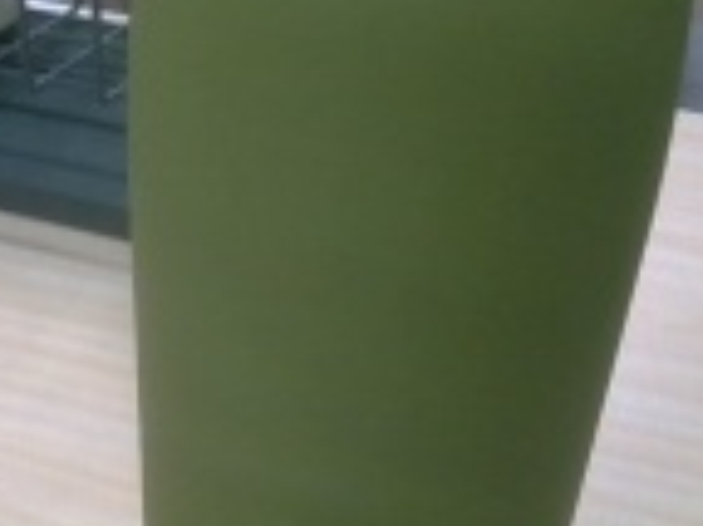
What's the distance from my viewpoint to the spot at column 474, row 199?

approximately 11.7 centimetres

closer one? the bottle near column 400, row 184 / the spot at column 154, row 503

the bottle near column 400, row 184

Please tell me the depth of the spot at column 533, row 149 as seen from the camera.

approximately 11.5 centimetres

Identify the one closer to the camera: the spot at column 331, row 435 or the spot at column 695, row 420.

the spot at column 331, row 435

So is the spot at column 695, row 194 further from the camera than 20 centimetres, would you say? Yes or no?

yes

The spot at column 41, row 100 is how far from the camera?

approximately 39.1 centimetres

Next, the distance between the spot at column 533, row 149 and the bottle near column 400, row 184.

approximately 1.5 centimetres

